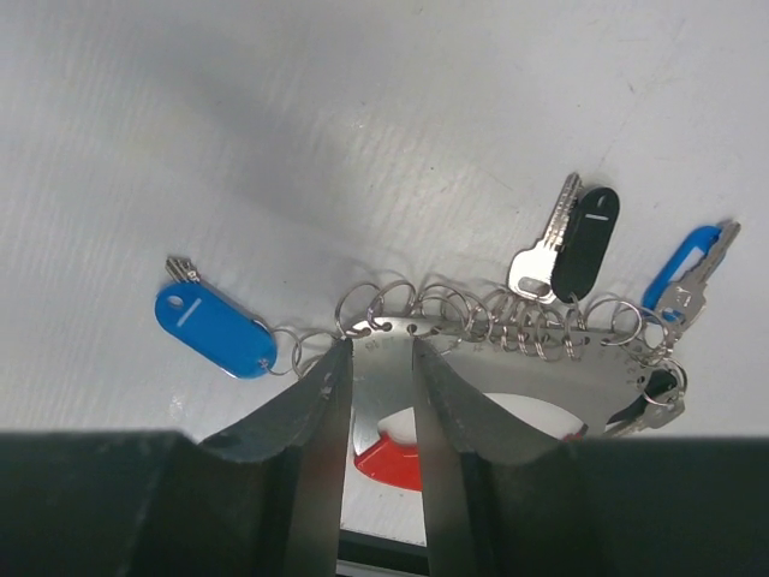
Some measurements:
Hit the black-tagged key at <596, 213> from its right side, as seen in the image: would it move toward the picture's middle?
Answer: Yes.
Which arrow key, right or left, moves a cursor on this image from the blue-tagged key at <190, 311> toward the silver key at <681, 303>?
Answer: Right.
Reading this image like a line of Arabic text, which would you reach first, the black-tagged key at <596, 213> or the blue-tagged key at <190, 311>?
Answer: The black-tagged key.
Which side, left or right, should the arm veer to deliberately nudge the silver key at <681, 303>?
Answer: Right.
